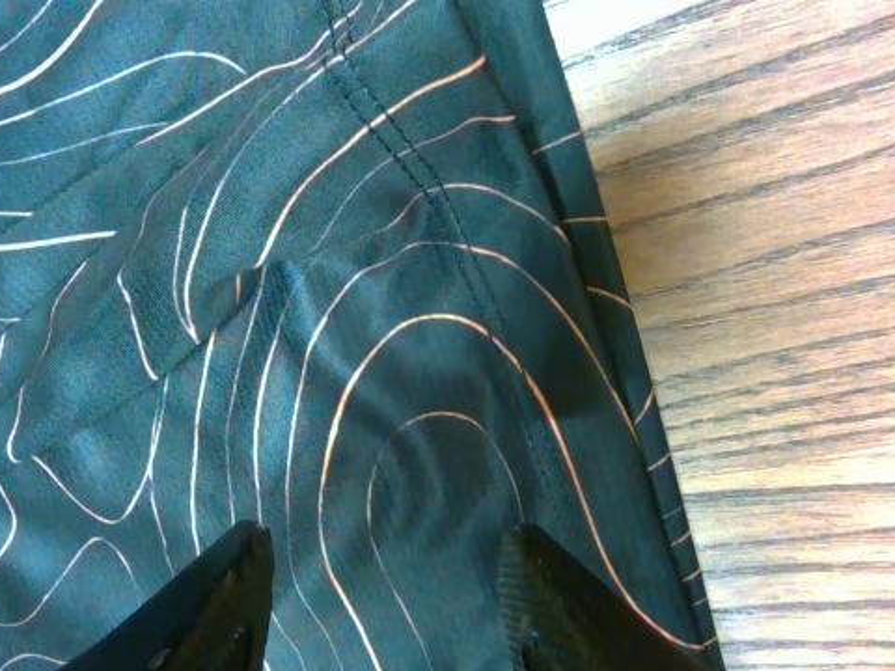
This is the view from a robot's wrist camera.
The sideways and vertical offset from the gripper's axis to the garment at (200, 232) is 3.8 cm to the left and 3.8 cm up.
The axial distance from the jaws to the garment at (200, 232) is 4.9 cm.
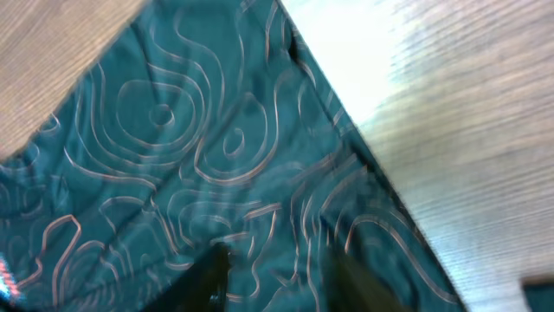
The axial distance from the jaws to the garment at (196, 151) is 16.0 cm.
